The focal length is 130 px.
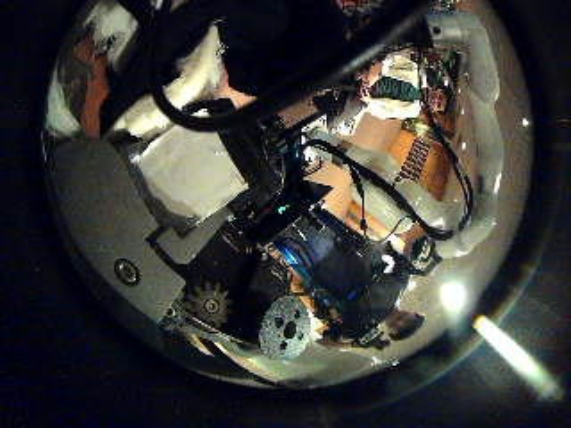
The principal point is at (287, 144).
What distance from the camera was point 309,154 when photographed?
1.789 feet

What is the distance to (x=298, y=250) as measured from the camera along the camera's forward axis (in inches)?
24.93

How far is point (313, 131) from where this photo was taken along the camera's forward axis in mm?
509

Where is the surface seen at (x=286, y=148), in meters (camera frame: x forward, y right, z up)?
(0.478, -0.004, -0.016)

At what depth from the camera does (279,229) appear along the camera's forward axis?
0.38 m

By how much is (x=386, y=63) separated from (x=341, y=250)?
1.32 m

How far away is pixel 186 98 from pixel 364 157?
0.41 metres

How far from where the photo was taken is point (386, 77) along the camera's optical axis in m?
0.85

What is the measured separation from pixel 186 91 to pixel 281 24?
27.1 cm

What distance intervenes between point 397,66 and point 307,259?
4.819ft

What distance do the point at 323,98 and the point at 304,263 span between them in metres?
1.13

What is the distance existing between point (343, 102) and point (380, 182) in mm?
779

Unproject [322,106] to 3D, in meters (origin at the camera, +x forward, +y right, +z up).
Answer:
(1.021, 0.271, 0.301)

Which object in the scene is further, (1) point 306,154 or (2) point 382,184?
(1) point 306,154

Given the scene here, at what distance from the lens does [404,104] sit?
2.717ft

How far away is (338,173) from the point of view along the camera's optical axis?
8.346 feet

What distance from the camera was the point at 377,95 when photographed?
3.070 feet

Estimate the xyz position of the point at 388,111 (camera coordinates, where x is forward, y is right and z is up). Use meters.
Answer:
(0.953, 0.848, 0.278)

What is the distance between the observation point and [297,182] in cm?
58.9
